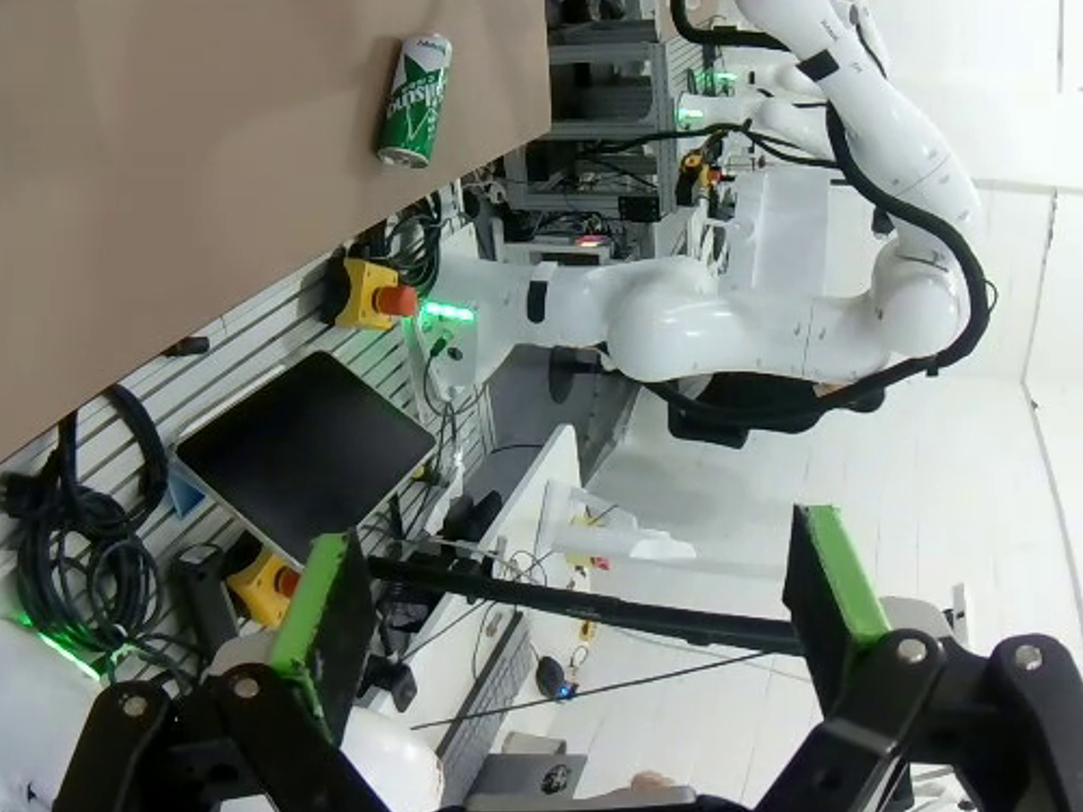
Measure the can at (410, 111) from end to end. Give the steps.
Actual span ≈ 13.6 cm
Opposite edges: (399, 166), (426, 34)
Apparent span = √((426 - 399)² + (166 - 34)²) = 135 px
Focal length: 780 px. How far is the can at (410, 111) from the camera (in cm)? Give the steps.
Depth = focal length × actual span / apparent span = 780 × 13.6 / 135 = 78.6 cm
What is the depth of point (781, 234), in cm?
284.8
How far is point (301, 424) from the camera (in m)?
0.79
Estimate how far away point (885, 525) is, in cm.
351.2
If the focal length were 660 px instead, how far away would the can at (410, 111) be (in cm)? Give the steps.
Depth = focal length × actual span / apparent span = 660 × 13.6 / 135 = 66.5 cm
